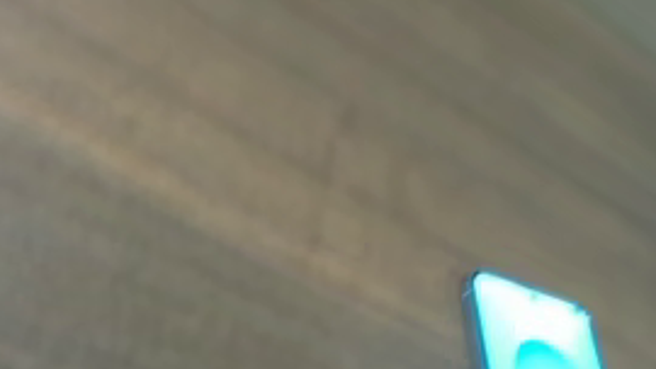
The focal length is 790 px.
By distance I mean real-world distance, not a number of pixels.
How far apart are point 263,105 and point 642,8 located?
40.9 cm

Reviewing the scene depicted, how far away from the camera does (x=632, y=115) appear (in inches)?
21.34

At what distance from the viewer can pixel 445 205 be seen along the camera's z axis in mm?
348

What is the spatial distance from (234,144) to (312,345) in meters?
0.08

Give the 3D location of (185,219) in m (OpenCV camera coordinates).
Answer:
(-0.046, 0.012, 0.259)

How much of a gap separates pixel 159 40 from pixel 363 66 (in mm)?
109

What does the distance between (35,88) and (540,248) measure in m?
0.24

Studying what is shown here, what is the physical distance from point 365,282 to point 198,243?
6.8 centimetres

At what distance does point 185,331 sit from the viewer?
233mm

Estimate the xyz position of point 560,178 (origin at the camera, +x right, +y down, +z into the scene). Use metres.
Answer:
(0.127, -0.003, 0.426)

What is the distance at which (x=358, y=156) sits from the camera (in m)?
0.33

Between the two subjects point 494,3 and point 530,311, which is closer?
point 530,311

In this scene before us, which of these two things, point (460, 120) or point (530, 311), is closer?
point (530, 311)

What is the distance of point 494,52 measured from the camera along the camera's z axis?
0.47 meters

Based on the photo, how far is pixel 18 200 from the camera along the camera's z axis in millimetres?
227

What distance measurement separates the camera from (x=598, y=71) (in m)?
0.55

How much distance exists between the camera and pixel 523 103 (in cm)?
45.4

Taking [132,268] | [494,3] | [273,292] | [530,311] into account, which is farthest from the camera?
[494,3]

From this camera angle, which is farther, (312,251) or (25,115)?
(312,251)

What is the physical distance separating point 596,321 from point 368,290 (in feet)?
0.46

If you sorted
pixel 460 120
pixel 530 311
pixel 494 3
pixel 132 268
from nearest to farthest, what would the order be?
pixel 132 268, pixel 530 311, pixel 460 120, pixel 494 3

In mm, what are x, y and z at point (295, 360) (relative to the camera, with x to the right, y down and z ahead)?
(-10, 56, 249)

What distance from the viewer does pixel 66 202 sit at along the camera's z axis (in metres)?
0.24
